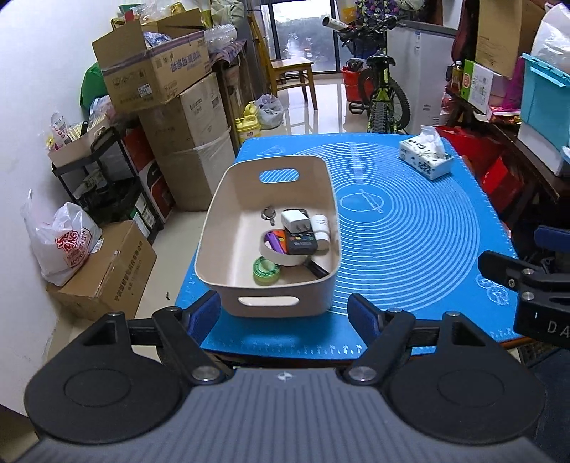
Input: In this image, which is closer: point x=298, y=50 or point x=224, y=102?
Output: Point x=224, y=102.
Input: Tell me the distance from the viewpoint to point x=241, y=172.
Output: 0.53 m.
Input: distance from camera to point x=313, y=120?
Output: 2.02 m.
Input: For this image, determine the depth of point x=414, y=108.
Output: 1.44 m.
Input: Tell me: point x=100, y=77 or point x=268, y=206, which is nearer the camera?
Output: Point x=268, y=206.
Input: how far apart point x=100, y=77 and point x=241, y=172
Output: 1.06 m.
